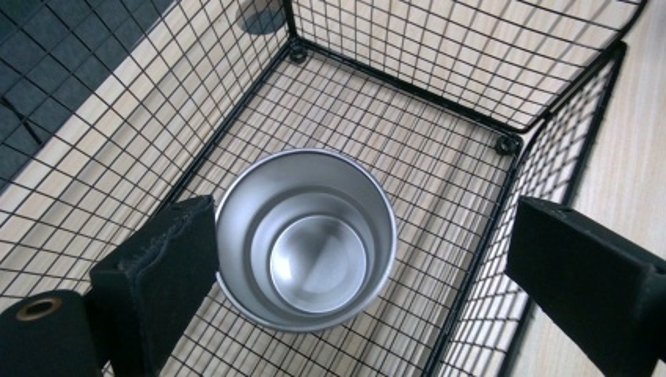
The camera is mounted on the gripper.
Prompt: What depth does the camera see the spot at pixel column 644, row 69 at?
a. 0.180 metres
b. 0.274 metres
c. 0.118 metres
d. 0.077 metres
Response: b.

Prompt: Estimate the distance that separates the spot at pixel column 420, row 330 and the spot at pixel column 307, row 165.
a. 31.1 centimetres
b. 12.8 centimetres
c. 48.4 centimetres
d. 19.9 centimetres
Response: b.

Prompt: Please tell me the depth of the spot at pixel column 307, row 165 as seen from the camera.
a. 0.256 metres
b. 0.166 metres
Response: b.

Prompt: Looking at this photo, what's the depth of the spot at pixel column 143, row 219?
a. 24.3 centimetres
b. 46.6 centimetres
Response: a.

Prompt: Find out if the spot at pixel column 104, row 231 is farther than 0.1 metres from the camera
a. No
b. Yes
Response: b.

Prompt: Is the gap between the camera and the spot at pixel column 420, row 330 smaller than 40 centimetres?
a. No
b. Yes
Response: b.

